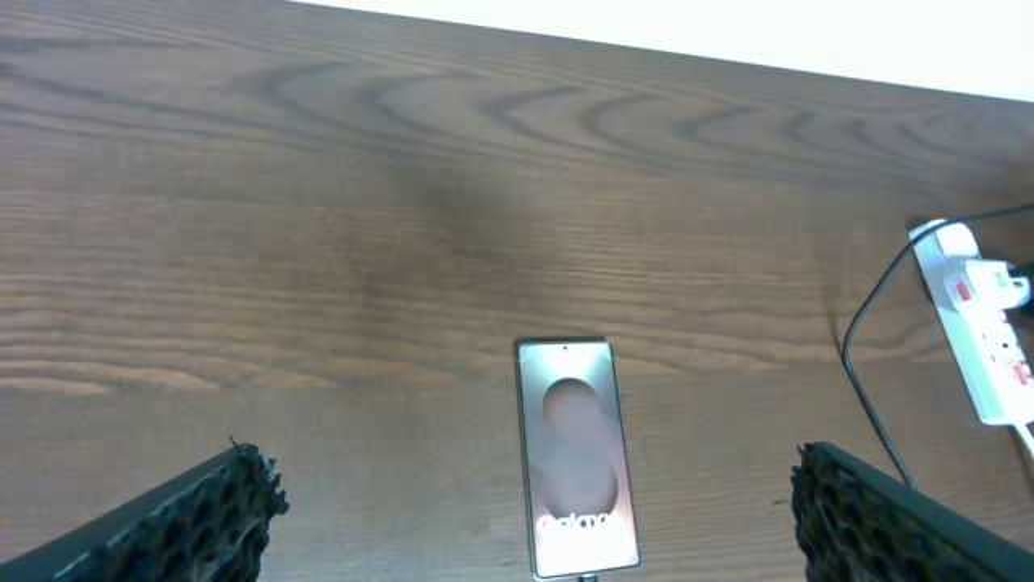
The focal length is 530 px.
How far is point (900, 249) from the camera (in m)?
0.547
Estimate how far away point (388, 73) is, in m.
0.464
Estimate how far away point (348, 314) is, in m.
0.381
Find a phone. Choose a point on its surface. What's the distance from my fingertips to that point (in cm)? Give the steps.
Where the fingertips would meet: pixel (516, 477), depth ≈ 9.5 cm
Phone: pixel (584, 539), depth ≈ 35.9 cm
Ahead = object depth - fingertip depth = 35.9 - 9.5 = 26.4 cm
Right of the fingertips ≈ 4.4 cm
Down from the fingertips ≈ 13.6 cm
Distance = sqrt(ahead^2 + right^2 + down^2) = sqrt(26.4^2 + 4.4^2 + 13.6^2) = 30.0 cm
